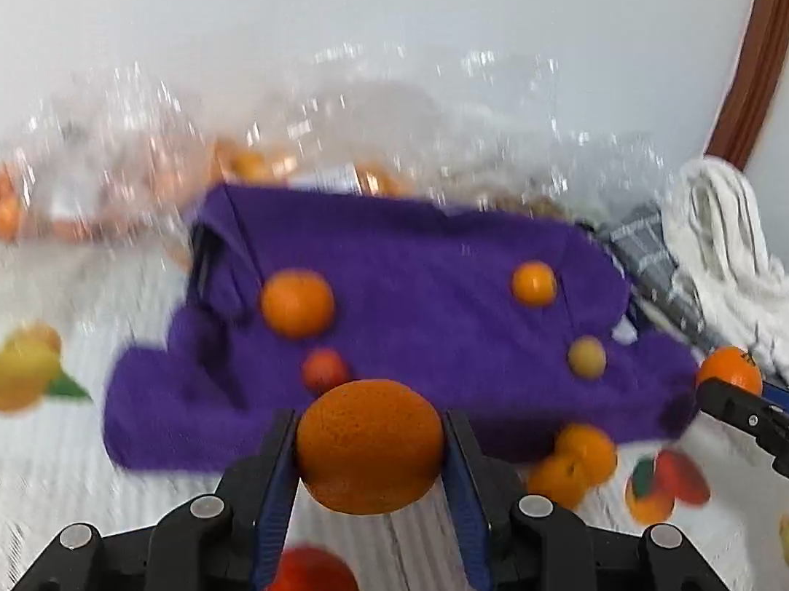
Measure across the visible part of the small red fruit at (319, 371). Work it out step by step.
Physical size ≈ 2.3 cm
Opposite edges: (302, 380), (343, 360)
Size in pixels = sqrt((343 - 302)^2 + (380 - 360)^2) = 46 px
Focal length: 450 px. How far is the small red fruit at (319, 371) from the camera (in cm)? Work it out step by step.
Depth = focal length * physical size / size in pixels = 450 * 2.3 / 46 = 22.5 cm
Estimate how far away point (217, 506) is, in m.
0.075
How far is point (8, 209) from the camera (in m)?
0.251
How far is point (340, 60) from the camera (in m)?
0.353
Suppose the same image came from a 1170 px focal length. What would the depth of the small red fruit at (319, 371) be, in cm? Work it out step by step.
Depth = focal length * physical size / size in pixels = 1170 * 2.3 / 46 = 58.5 cm
